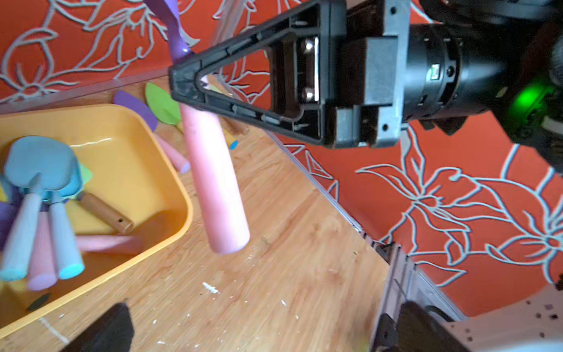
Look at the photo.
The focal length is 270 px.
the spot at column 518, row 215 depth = 59.7 centimetres.
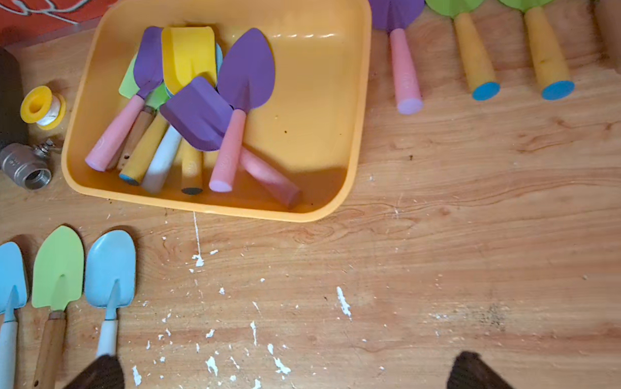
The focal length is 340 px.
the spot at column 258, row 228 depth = 40.1 centimetres.
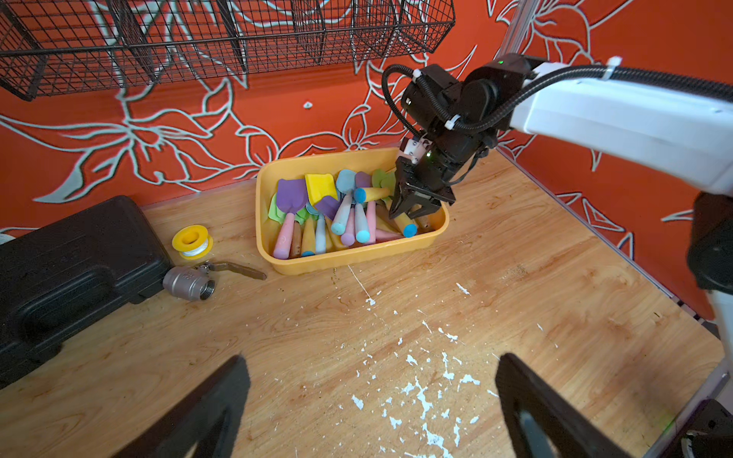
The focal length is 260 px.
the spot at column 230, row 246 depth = 49.6 centimetres.
